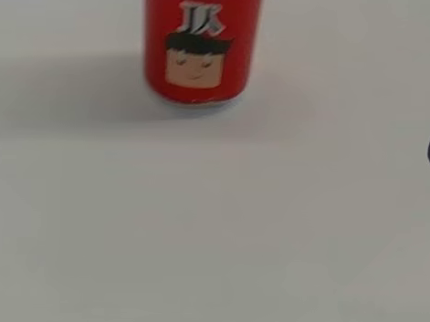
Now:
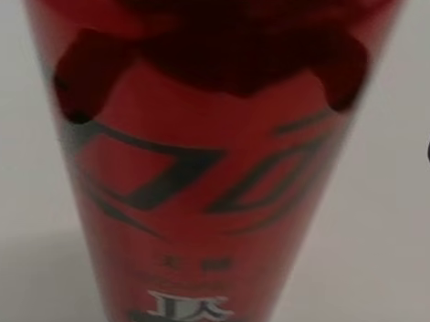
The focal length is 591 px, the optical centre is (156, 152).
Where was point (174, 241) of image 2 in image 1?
out of view
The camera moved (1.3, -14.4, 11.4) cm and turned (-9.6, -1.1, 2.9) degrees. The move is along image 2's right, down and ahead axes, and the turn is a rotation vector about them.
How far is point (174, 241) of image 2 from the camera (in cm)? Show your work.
Match in image 1: out of view, so can't triangulate
Estimated depth ≈ 11.3 cm
